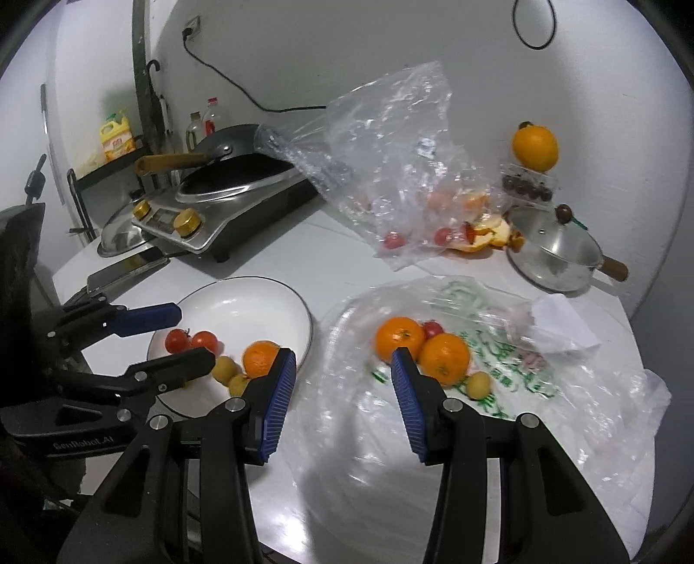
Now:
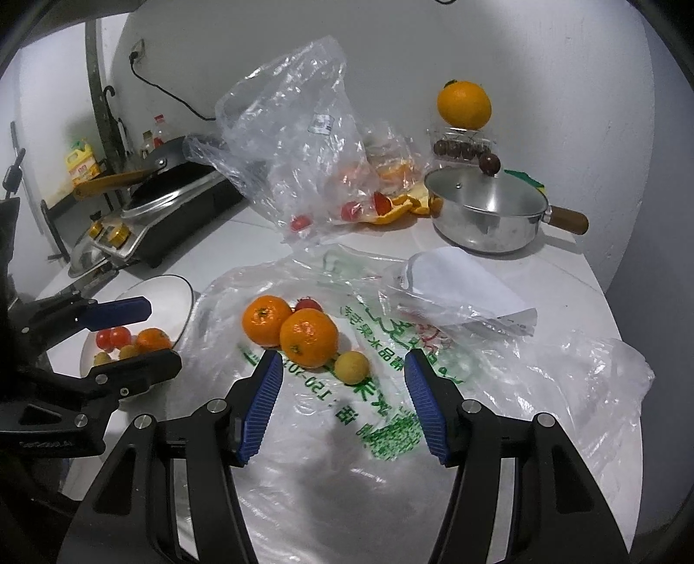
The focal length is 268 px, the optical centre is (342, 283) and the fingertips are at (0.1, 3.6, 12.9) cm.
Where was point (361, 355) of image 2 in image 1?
[487, 375]
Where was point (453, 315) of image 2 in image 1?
[557, 346]
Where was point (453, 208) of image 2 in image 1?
[532, 248]
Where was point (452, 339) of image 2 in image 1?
[547, 364]
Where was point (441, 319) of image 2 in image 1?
[547, 348]
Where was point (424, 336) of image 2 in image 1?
[527, 360]
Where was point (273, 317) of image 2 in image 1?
[414, 339]
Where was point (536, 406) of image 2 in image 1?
[600, 415]
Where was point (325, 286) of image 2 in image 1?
[449, 312]
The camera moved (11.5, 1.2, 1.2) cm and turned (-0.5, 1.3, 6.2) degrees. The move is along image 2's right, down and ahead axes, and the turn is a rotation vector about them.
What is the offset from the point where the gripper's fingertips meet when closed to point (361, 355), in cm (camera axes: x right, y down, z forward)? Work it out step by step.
Match in image 1: (487, 375)
Lens distortion: too large to triangulate
Depth by eye ≈ 18.8 cm
Right of the camera ≈ 1.3 cm
Down from the camera ≈ 5.2 cm
From the fingertips = (right, down, depth) − fingertips = (1.3, 5.2, 18.8) − (0.1, 3.6, 12.9) = (1.2, 1.6, 5.9) cm
Is that point where the fingertips would close? no
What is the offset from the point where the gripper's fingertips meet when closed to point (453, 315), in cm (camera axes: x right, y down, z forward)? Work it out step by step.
Match in image 1: (557, 346)
Lens distortion: too large to triangulate
Depth by eye ≈ 16.6 cm
Right of the camera ≈ 7.4 cm
Down from the camera ≈ 2.1 cm
From the fingertips = (right, down, depth) − fingertips = (7.4, 2.1, 16.6) − (0.1, 3.6, 12.9) = (7.3, -1.5, 3.7) cm
Is that point where the fingertips would close? no
